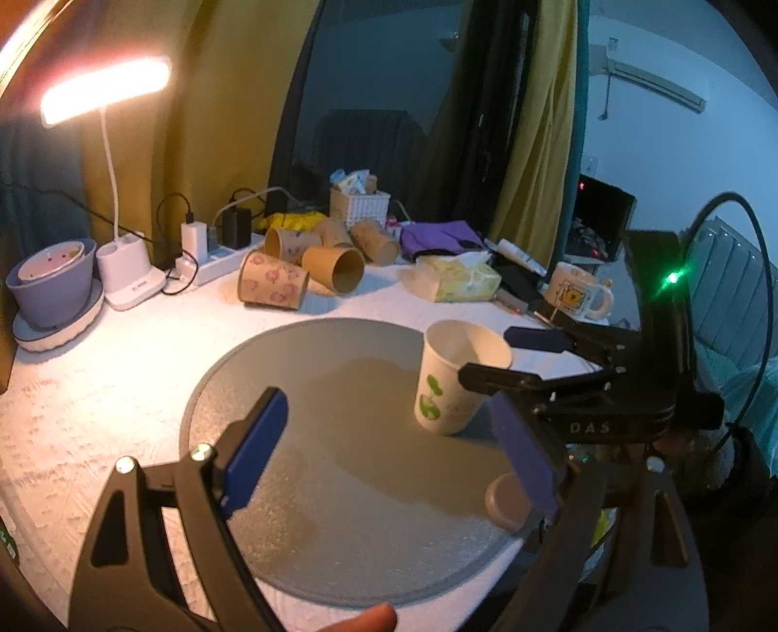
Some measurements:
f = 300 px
open gripper how much for the brown cup near (274, 282)?
59 mm
Tell me which of the brown cup near (274, 282) and the mug near (574, 288) is more distant from the lens.
The mug lies farther out.
